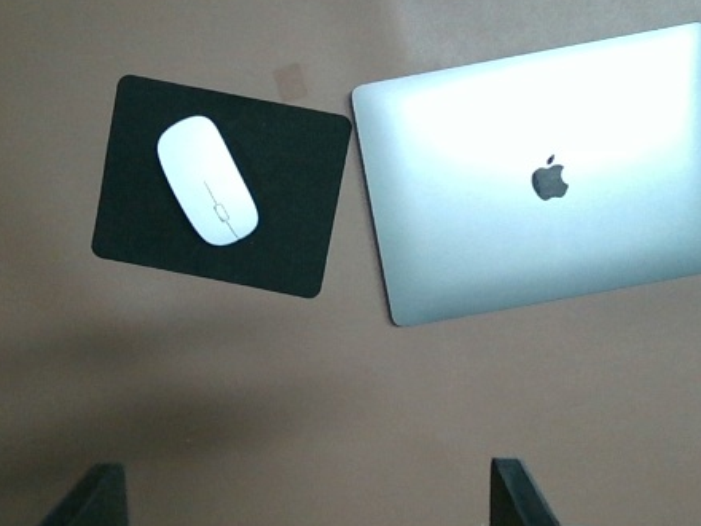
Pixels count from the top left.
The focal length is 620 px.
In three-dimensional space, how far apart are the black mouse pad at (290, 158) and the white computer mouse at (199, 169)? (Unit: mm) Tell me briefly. roughly 77 mm
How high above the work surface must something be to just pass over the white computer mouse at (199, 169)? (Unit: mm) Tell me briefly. It reaches 24 mm.
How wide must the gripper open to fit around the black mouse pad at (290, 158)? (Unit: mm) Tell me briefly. Around 204 mm across.
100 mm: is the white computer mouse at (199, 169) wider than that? no
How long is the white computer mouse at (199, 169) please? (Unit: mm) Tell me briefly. 110 mm, roughly.
